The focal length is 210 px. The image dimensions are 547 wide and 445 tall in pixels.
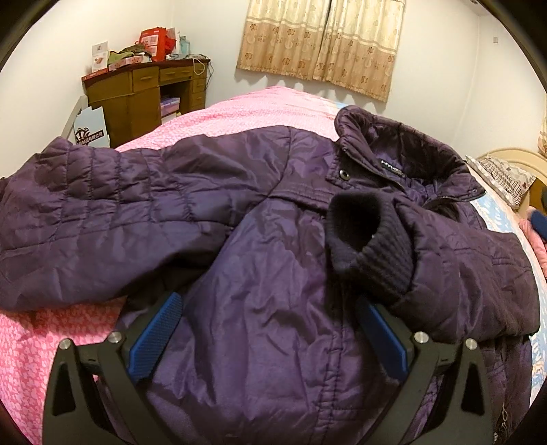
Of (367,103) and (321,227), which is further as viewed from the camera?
(367,103)

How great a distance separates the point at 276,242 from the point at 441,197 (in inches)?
9.17

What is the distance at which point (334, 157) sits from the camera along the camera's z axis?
0.22m

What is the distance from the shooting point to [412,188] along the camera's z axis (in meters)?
0.24

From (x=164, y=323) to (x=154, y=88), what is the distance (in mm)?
1545

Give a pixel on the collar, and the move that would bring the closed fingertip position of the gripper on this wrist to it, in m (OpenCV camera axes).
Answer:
[403, 147], offset (0.230, -0.179, 0.142)

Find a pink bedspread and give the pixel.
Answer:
(51,342)

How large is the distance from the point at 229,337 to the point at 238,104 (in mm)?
548

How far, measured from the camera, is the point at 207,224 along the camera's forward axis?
0.12m

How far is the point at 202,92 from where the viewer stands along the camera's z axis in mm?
1594

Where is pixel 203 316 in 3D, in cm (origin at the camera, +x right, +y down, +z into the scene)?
(-3.3, 4.3, 9.7)

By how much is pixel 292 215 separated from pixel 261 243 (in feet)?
0.11

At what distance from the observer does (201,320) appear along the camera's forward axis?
9.6 centimetres

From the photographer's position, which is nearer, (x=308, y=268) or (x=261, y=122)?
(x=308, y=268)

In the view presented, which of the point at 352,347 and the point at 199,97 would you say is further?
the point at 199,97

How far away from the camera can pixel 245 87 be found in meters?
1.63

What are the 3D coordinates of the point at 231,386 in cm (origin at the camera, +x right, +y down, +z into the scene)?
(-1.6, 7.0, 7.5)

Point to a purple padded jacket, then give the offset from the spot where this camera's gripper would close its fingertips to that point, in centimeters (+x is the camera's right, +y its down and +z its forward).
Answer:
(273, 274), offset (0.4, -1.1, -1.4)

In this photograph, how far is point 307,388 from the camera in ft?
0.26

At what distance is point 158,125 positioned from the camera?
48.21 inches
